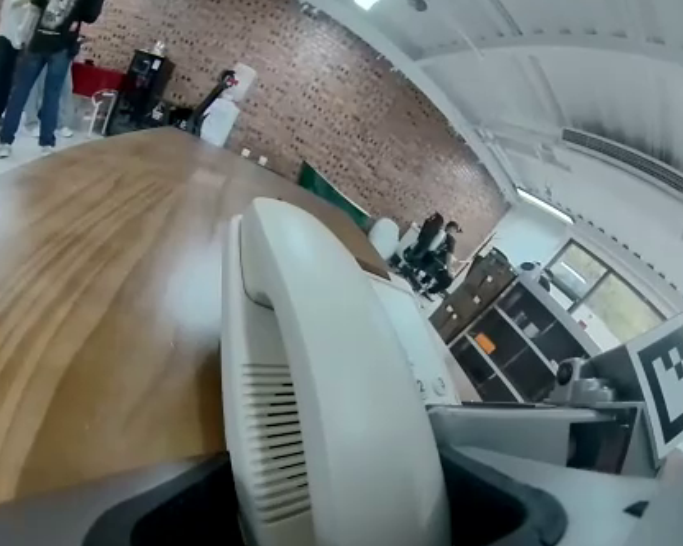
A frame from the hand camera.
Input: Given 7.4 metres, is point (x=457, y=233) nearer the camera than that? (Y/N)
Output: Y
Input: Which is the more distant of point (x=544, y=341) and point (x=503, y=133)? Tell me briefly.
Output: Probably point (x=503, y=133).
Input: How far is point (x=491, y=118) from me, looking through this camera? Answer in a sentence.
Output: Its depth is about 3.10 metres.
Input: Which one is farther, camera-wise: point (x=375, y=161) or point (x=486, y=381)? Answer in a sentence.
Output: Point (x=375, y=161) is deeper.
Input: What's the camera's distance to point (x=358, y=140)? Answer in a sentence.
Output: The camera is 3.37 metres from point (x=358, y=140).
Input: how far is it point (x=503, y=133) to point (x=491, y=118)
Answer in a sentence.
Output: My estimate is 0.35 metres.
